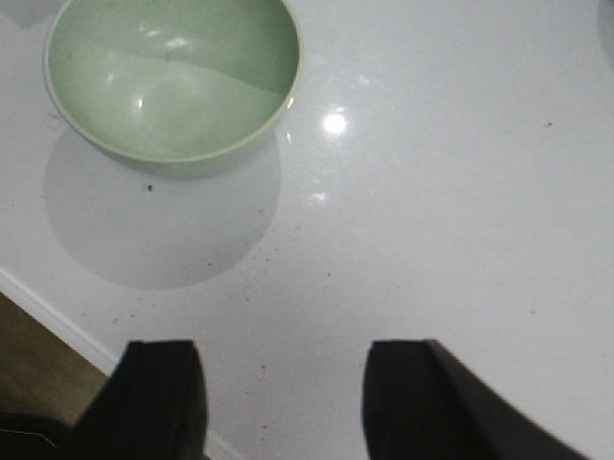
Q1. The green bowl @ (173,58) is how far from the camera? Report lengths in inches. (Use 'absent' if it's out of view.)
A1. 14.3

